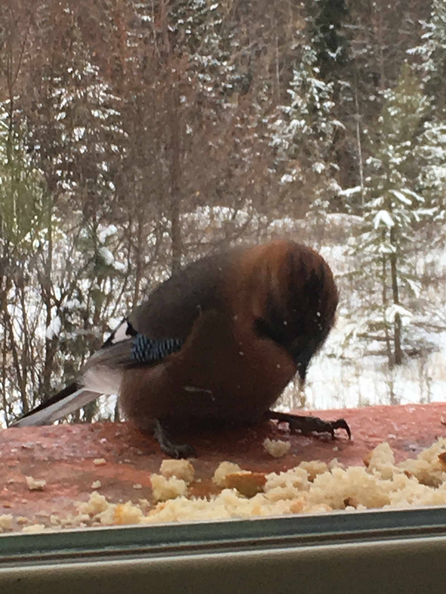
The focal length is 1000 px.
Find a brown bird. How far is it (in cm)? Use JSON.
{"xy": [213, 344], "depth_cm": 68.1}
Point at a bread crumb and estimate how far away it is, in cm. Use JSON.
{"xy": [246, 482], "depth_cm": 60.7}
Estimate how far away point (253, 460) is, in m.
0.666
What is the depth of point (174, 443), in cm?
68.4
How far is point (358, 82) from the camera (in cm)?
73.7
